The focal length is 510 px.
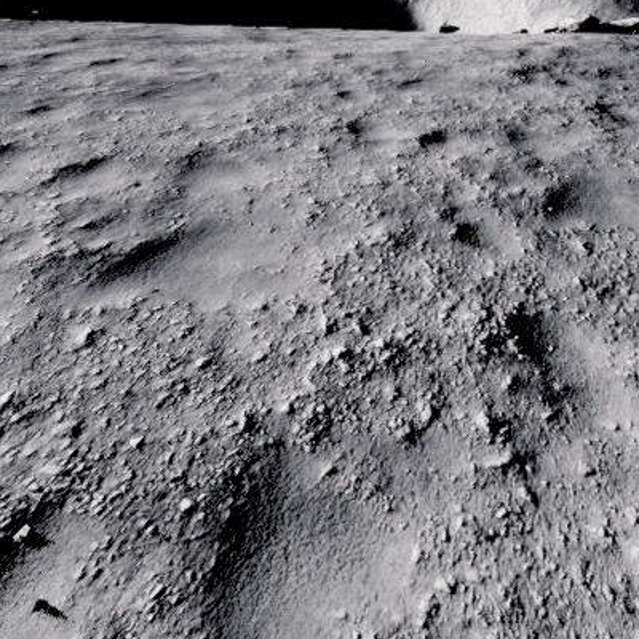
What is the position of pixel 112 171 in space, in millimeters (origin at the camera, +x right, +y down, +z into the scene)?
(-2161, -1596, 5546)

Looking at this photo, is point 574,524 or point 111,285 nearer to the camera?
point 574,524

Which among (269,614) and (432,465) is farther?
(432,465)

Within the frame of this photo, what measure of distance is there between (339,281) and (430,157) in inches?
105

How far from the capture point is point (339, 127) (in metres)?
6.55

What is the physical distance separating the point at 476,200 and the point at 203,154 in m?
3.15

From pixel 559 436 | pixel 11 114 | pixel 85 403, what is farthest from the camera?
pixel 11 114

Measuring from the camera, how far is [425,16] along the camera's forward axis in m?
71.4

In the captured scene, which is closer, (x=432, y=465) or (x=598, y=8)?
(x=432, y=465)

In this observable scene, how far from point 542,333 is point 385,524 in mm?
1837

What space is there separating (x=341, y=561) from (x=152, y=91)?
23.3 feet

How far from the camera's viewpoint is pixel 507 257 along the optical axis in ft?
14.2

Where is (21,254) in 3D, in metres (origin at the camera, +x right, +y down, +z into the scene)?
(-2.38, -0.56, 4.44)

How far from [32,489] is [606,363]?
348cm

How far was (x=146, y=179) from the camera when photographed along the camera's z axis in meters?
5.41

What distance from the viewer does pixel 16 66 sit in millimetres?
8236

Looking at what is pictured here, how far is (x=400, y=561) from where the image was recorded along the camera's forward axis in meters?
2.56

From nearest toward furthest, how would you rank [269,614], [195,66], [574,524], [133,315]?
1. [269,614]
2. [574,524]
3. [133,315]
4. [195,66]

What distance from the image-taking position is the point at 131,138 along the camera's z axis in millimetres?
6201

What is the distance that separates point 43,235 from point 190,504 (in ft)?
9.82

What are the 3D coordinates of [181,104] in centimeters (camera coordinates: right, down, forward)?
(-191, -303, 709)

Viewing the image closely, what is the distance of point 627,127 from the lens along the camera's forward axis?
666cm

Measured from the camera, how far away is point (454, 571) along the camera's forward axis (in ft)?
8.26
